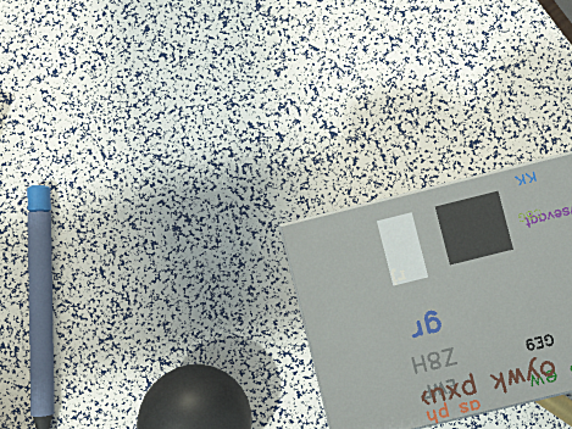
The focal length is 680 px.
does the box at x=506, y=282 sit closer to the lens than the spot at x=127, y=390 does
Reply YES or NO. YES
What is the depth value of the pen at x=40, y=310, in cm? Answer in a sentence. The pen at x=40, y=310 appears at a camera distance of 27.9 centimeters.
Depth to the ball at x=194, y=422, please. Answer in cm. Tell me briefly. The camera depth at the ball at x=194, y=422 is 23.8 centimeters.
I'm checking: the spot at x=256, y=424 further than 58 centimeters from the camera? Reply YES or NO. NO
